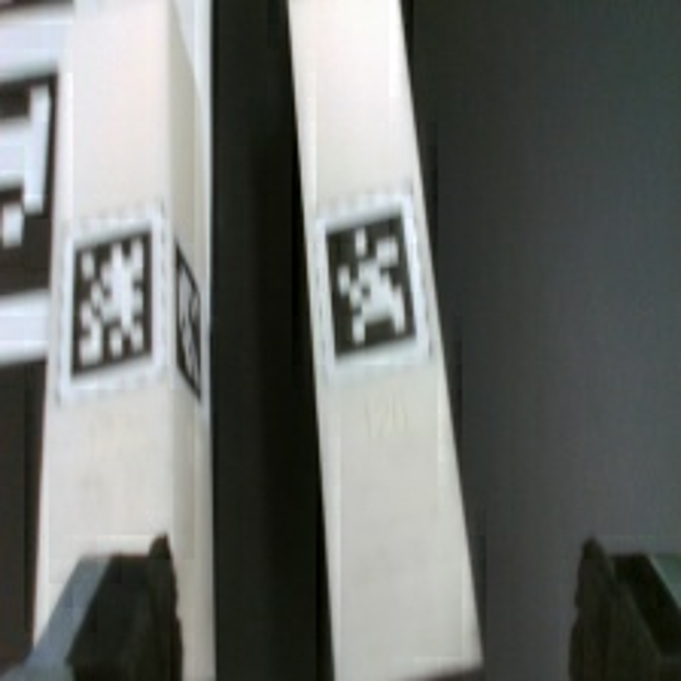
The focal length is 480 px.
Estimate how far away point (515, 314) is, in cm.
14.7
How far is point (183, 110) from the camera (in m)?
0.140
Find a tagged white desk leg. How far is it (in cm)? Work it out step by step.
Location: (402, 603)
Edge pixels: (316, 343), (440, 330)
Size in pixels = sqrt((440 - 316)**2 + (343 - 330)**2) = 125 px
Physical size ~ 2.9 cm
Distance from the camera = focal length * physical size / size in pixels = 480 * 2.9 / 125 = 11.1 cm
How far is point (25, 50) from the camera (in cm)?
17.1
